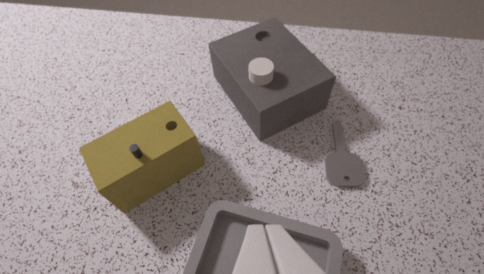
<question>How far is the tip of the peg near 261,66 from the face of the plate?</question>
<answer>10 mm</answer>
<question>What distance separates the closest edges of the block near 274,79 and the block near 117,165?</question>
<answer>45 mm</answer>
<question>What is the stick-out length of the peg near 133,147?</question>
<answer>8 mm</answer>
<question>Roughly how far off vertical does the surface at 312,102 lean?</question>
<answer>0 degrees</answer>
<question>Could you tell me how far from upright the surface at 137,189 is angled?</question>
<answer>0 degrees</answer>
